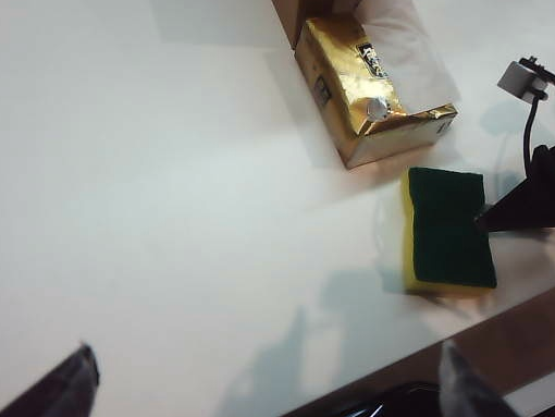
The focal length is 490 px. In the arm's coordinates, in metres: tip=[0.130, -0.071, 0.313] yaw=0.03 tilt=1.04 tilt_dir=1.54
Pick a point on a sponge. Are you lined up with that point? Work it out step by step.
Sponge: at (447, 262)
Going straight down, the gripper lands: below the picture
Offset right in the picture ≈ 0.147 m
Offset up in the picture ≈ 0.122 m
Picture right, in the arm's axes = (cos(yaw), sin(yaw)) = (cos(0.03), sin(0.03)) = (1.000, 0.030)
Picture up, in the arm's axes = (-sin(yaw), cos(yaw)) = (-0.030, 1.000)
Move = offset right * picture right + offset up * picture up = 0.147 * (1.000, 0.030) + 0.122 * (-0.030, 1.000) = (0.143, 0.126) m
New position = tip + move = (0.130, -0.071) + (0.143, 0.126) = (0.273, 0.055) m
Distance to move = sqrt(0.143^2 + 0.126^2) = 0.191 m
Lined up (within 0.02 m)? 0.191 >= 0.02, so no
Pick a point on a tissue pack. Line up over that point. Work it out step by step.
Tissue pack: at (369, 124)
Going straight down, the gripper lands: below the picture
Offset right in the picture ≈ 0.079 m
Offset up in the picture ≈ 0.228 m
Picture right, in the arm's axes = (cos(yaw), sin(yaw)) = (cos(0.03), sin(0.03)) = (1.000, 0.030)
Picture up, in the arm's axes = (-sin(yaw), cos(yaw)) = (-0.030, 1.000)
Move = offset right * picture right + offset up * picture up = 0.079 * (1.000, 0.030) + 0.228 * (-0.030, 1.000) = (0.072, 0.230) m
New position = tip + move = (0.130, -0.071) + (0.072, 0.230) = (0.202, 0.159) m
Distance to move = sqrt(0.072^2 + 0.230^2) = 0.241 m
Lined up already (within 0.02 m)? 0.241 >= 0.02, so no
